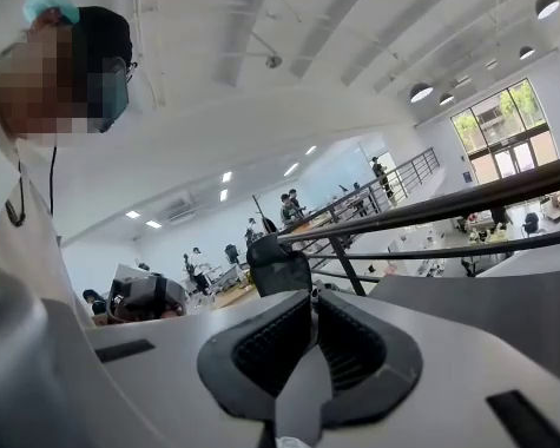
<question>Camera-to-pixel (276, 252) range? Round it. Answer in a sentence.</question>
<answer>Along the camera's viewing axis, pixel (276, 252) is 1.05 m out.</answer>
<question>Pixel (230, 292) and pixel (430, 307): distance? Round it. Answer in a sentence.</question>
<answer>Pixel (230, 292) and pixel (430, 307) are 1.72 m apart.</answer>
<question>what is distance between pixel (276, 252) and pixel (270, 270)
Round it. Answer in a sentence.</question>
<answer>Pixel (276, 252) and pixel (270, 270) are 0.17 m apart.</answer>
